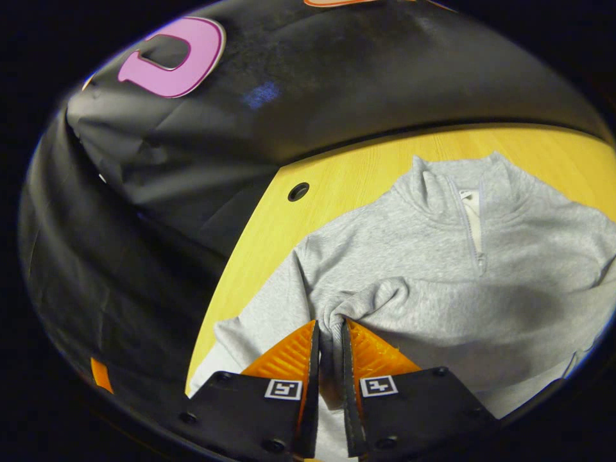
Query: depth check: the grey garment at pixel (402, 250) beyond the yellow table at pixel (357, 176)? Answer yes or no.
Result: no
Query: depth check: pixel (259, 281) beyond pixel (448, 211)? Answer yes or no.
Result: yes
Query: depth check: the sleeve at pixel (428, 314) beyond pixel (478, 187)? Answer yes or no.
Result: no
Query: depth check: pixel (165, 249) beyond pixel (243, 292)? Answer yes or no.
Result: yes
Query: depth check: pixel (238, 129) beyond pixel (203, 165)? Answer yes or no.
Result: no
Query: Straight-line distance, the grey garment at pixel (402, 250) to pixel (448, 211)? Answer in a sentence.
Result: My estimate is 0.074 metres.
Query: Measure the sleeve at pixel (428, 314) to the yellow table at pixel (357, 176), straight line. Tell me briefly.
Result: Looks like 0.283 metres.
